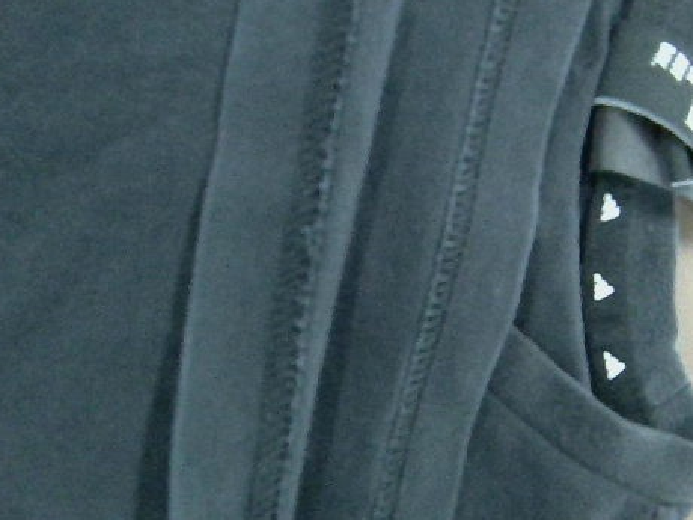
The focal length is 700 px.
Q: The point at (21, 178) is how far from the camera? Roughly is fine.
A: Around 123 mm
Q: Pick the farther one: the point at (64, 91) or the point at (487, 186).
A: The point at (487, 186)
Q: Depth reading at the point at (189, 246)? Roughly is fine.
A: Around 133 mm
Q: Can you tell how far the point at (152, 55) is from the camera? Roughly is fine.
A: Around 128 mm
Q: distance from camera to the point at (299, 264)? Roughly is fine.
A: Around 138 mm
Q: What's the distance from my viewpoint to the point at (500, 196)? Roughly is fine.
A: Around 147 mm
